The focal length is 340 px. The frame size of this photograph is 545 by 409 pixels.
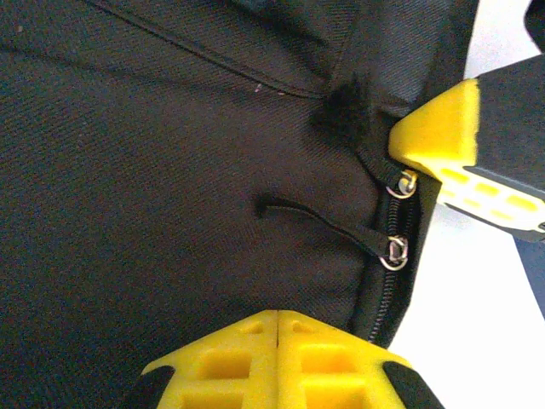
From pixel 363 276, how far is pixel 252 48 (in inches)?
3.99

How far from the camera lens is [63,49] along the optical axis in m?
0.103

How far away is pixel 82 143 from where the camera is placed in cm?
10.6

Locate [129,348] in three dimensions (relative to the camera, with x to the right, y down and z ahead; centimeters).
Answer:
(-4.8, 4.8, 11.0)

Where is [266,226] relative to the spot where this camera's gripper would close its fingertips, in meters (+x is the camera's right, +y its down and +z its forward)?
(-0.004, -0.026, 0.036)

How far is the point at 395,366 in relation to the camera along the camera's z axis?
6.2 cm

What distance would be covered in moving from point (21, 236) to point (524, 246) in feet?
0.826

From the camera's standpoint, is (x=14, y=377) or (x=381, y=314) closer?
(x=14, y=377)

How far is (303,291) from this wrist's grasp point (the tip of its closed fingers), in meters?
0.041

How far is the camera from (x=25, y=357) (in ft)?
0.325

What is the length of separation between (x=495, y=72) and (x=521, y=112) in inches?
0.74

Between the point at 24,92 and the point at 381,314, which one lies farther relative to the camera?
the point at 381,314

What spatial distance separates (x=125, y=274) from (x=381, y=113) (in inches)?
4.72

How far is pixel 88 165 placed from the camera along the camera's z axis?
10.7 cm

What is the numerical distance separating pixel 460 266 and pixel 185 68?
174mm

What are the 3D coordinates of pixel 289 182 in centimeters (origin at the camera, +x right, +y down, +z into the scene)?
(0.6, -0.8, 13.3)

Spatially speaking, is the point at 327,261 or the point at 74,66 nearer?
the point at 74,66

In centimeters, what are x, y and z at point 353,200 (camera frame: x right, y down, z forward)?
(3.4, -0.1, 14.2)

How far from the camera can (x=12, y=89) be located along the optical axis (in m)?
0.098

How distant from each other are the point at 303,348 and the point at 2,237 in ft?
0.306

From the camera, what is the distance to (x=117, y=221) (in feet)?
0.363

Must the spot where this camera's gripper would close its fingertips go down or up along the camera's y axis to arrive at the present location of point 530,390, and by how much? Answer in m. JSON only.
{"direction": "down", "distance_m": 0.078}

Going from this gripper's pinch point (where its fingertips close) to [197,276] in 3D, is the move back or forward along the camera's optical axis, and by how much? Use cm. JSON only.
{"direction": "forward", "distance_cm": 2.6}

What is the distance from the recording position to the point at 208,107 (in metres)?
0.122

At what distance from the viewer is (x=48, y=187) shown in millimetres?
103
